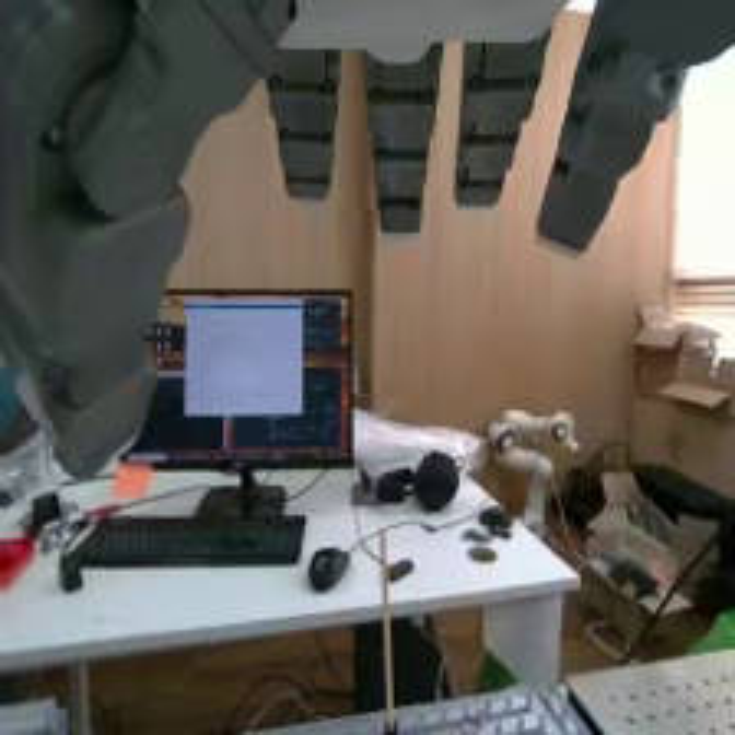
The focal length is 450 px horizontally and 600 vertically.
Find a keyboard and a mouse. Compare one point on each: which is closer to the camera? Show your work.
Keyboard: at (119, 543), depth ≈ 87.9 cm
Mouse: at (326, 569), depth ≈ 78.4 cm
Depths: 78.4 < 87.9
Closer to the camera: mouse
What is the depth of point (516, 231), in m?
2.804
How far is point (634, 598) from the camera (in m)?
1.850
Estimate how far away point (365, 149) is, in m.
2.750
